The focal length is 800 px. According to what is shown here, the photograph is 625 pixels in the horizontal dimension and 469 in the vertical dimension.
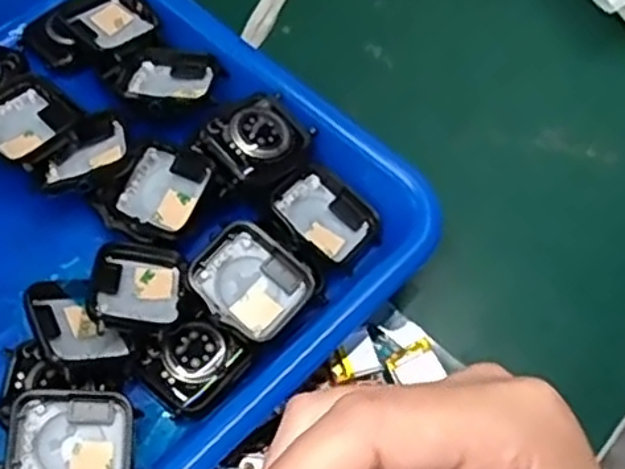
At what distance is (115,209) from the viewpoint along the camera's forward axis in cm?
32.2

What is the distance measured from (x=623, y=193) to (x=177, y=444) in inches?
9.44

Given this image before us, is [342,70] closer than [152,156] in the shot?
No

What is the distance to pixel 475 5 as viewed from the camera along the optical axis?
0.435 metres

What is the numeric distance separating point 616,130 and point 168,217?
22.5 centimetres

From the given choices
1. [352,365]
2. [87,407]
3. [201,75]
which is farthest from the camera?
[201,75]

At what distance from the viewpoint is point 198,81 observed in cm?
35.6

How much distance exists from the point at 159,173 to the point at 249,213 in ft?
0.143

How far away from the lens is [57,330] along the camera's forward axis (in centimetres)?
28.7

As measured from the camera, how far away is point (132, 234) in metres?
0.317

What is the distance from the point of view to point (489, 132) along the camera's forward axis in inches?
15.86

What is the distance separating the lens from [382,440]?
0.579 feet

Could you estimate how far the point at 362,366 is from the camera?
1.026 ft

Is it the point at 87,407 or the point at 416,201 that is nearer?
the point at 87,407

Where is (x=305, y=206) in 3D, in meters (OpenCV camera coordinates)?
(-0.003, -0.012, 0.339)

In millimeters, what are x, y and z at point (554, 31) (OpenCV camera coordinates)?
(121, -103, 429)

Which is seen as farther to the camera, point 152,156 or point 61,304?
point 152,156

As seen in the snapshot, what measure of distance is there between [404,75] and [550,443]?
10.01 inches

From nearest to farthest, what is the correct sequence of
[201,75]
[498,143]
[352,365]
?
1. [352,365]
2. [201,75]
3. [498,143]

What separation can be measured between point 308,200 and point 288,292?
0.161 ft

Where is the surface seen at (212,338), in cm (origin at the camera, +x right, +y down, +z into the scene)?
(-3.8, 3.9, 29.6)

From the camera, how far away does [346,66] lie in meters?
0.415

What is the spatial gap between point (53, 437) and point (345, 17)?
0.267 meters
